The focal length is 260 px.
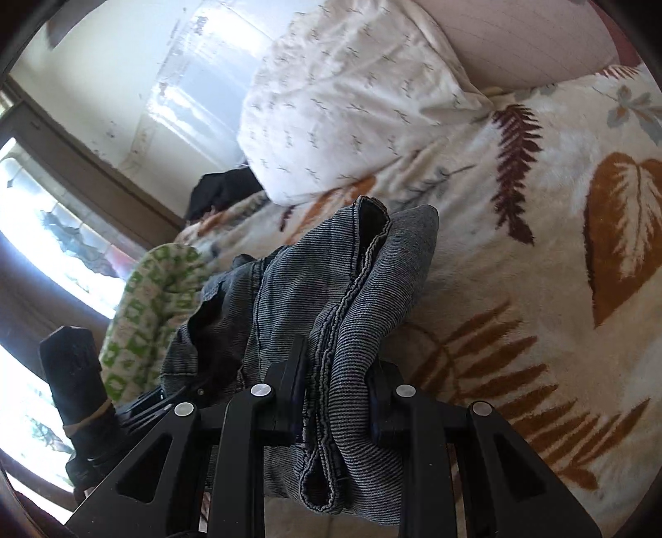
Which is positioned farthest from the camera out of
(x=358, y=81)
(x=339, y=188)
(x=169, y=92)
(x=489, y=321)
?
(x=169, y=92)

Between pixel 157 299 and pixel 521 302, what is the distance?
0.522m

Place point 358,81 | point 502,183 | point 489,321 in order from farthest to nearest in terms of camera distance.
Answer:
point 358,81 > point 502,183 > point 489,321

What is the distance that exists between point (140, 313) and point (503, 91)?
0.683 metres

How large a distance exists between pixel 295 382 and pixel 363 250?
7.7 centimetres

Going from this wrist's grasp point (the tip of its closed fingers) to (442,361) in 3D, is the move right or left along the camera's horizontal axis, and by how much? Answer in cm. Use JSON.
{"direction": "right", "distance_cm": 6.9}

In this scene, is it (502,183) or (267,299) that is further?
(502,183)

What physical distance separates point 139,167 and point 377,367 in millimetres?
1376

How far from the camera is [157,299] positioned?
1.304 feet

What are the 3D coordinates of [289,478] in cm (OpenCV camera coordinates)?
(-1.7, 8.7, 8.2)

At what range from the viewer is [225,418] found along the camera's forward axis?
0.203 ft

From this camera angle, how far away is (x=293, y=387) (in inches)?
3.24

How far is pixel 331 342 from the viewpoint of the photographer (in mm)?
105

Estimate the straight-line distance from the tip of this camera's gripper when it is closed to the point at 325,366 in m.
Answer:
0.032

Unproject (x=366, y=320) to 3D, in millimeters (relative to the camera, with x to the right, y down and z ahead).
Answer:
(15, 19, 103)

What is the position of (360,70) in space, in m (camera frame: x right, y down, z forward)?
(0.038, -0.250, 0.233)

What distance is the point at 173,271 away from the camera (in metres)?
0.446

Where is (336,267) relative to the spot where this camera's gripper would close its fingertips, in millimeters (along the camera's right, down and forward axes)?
(3, -41, 5)

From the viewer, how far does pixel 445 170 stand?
23.1 cm

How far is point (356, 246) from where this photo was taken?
5.22 inches

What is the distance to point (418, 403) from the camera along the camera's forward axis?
70mm

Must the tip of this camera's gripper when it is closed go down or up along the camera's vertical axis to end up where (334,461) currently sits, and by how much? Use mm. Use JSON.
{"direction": "down", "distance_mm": 31}

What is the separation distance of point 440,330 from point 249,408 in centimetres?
13.0

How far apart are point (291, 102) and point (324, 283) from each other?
11.70 inches

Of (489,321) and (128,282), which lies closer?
(489,321)

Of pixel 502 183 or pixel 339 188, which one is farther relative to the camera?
pixel 339 188

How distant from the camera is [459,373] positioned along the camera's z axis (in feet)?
0.428
